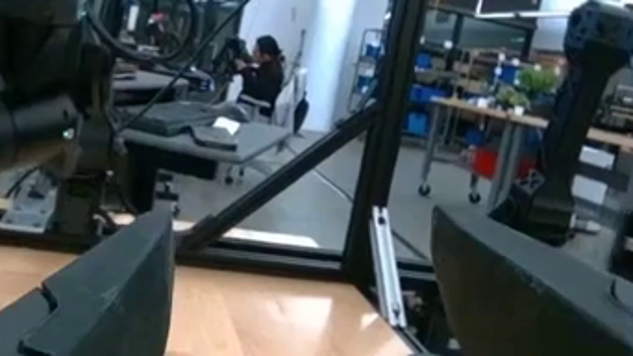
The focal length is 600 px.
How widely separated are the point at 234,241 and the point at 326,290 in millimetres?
133

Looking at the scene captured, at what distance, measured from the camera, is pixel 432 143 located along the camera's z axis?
5.018 meters

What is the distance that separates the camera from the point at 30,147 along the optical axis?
363mm

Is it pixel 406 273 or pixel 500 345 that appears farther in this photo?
pixel 406 273

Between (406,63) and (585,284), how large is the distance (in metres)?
0.677

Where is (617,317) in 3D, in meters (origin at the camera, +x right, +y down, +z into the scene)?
(0.032, 0.015, 0.070)

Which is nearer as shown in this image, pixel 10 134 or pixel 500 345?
pixel 500 345

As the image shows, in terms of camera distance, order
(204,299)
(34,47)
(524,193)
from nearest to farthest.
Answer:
(34,47) < (204,299) < (524,193)

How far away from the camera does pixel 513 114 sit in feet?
14.351

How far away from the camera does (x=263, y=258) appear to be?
2.490 ft

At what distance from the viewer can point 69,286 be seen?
0.237ft

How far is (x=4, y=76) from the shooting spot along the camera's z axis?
34.4 cm

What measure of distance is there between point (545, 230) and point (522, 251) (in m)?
0.794

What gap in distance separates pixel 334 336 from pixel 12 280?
1.072 feet

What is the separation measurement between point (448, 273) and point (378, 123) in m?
0.650

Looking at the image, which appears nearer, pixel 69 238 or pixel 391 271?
pixel 69 238

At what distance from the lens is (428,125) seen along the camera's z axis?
5119mm

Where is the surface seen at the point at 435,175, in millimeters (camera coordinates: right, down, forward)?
(946, -33, 5025)

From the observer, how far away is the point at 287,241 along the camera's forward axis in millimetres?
836

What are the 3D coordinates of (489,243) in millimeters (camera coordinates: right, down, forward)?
(25, 9, 91)

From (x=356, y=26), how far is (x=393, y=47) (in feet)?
14.031

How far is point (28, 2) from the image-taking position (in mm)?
327

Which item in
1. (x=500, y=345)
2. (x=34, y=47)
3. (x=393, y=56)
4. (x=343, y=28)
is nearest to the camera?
(x=500, y=345)
